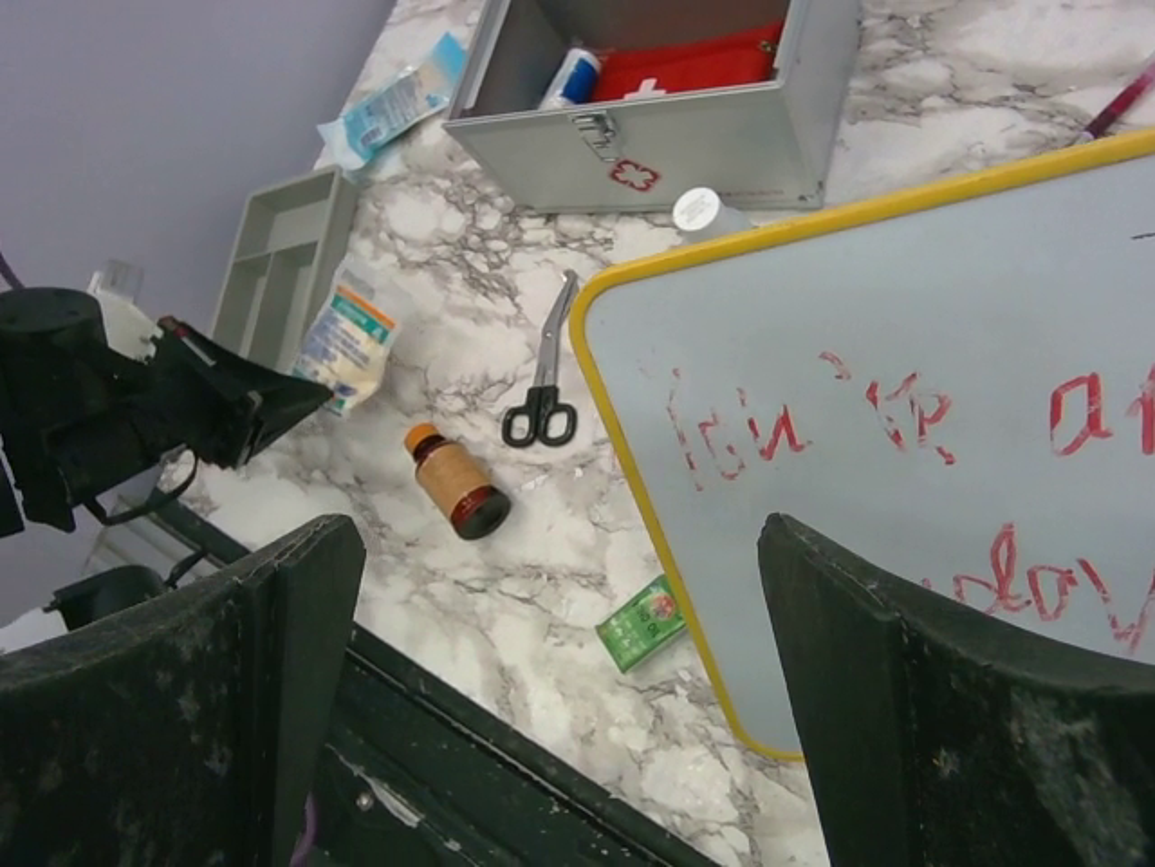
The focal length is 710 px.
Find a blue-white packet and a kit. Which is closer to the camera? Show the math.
Blue-white packet: at (419, 91), depth: about 72.8 cm
Kit: at (719, 94), depth: about 40.3 cm
Depths: 40.3 < 72.8
Answer: kit
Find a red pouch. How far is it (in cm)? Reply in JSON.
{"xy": [740, 58], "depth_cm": 52.3}
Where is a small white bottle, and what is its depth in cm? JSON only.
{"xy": [704, 217], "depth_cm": 40.6}
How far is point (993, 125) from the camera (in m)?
0.444
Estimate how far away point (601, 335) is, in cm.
25.9
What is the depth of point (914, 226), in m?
0.205
